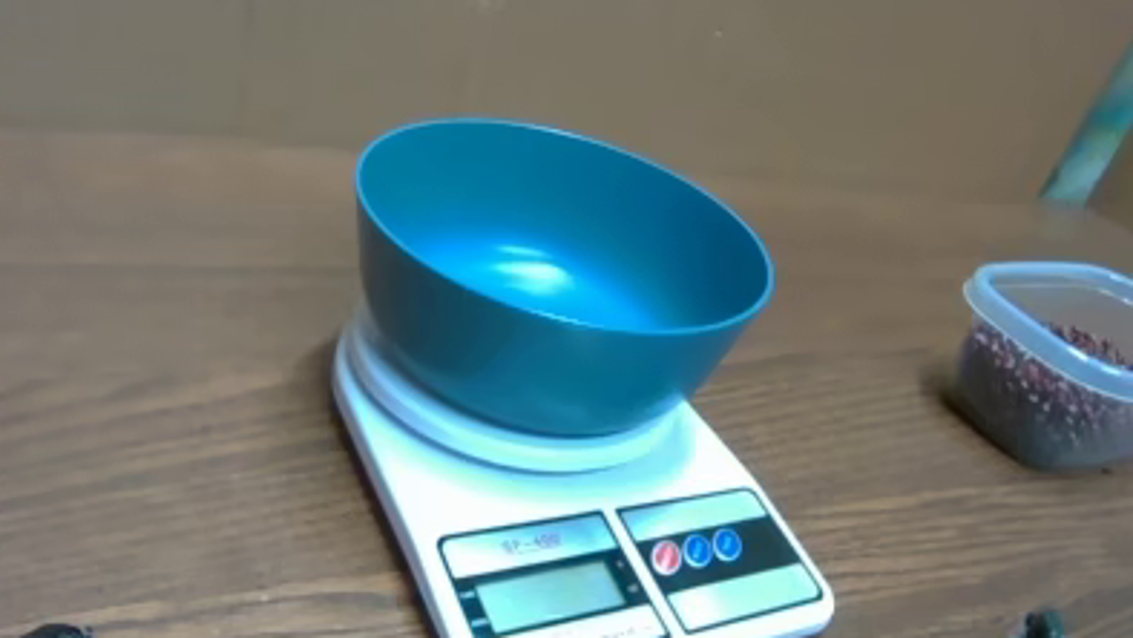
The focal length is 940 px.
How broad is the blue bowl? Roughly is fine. around 13 centimetres
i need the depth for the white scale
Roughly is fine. around 33 centimetres
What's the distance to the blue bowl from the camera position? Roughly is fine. around 45 centimetres
